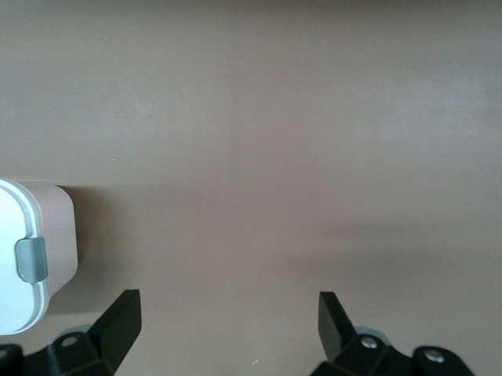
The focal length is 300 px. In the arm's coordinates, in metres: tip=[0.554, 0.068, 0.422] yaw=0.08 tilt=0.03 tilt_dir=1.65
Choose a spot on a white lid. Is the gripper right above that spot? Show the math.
White lid: pixel (23, 258)
Where the gripper would land: (245, 202)
Error right in the picture ≈ -0.309 m
Error up in the picture ≈ -0.057 m
Picture right, in the arm's axes = (cos(yaw), sin(yaw)) = (cos(0.08), sin(0.08)) = (0.997, 0.080)
Picture up, in the arm's axes = (-sin(yaw), cos(yaw)) = (-0.080, 0.997)
Move = error right × picture right + error up × picture up = -0.309 × (0.997, 0.080) + (-0.057) × (-0.080, 0.997) = (-0.304, -0.082) m
Target = tip + move = (0.554, 0.068) + (-0.304, -0.082) = (0.250, -0.014) m
Distance to move = √((-0.304)² + (-0.082)²) = 0.315 m
Lined up (within 0.02 m)? 0.315 ≥ 0.02, so no
